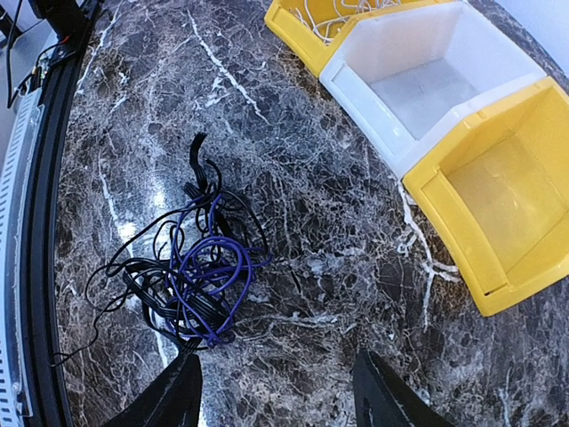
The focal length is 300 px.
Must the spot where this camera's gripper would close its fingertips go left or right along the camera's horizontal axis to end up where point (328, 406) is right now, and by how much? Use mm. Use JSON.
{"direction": "right", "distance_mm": 37}

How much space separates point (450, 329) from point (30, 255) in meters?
0.402

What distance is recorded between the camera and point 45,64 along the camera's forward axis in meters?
0.379

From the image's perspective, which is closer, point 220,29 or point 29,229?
point 29,229

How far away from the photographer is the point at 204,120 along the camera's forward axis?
28.6cm

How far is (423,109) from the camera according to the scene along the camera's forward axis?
0.263 metres

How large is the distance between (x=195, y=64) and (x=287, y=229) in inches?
9.11

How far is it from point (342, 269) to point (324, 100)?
16.3 centimetres

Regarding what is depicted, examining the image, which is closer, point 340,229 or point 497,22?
point 340,229

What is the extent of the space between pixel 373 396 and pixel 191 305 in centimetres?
15.0

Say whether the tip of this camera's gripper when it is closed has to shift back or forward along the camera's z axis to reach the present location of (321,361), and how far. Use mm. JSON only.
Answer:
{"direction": "forward", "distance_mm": 103}

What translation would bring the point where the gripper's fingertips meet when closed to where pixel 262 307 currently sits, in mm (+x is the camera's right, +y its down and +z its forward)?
(-10, 16, 123)

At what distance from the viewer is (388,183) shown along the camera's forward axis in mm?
242

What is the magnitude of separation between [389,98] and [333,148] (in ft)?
0.277

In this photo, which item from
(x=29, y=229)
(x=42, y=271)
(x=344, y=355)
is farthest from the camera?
(x=29, y=229)

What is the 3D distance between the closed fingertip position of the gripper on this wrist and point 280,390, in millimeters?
123

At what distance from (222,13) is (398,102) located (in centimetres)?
27.7

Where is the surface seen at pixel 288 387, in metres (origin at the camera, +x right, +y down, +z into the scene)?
(0.009, 0.123, 0.192)

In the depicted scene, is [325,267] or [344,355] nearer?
[344,355]

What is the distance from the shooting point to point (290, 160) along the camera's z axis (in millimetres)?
259

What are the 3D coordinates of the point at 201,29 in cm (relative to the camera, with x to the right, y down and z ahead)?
(-10.1, -24.8, 35.1)

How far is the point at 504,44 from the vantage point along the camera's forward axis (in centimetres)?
20.0

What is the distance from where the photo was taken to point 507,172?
229 mm

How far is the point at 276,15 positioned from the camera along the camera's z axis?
286mm

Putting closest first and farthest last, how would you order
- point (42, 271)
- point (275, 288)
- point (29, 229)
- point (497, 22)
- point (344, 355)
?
point (344, 355) → point (275, 288) → point (42, 271) → point (29, 229) → point (497, 22)

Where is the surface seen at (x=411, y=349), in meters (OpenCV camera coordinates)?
(0.098, 0.098, 0.192)

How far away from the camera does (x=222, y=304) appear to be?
215 millimetres
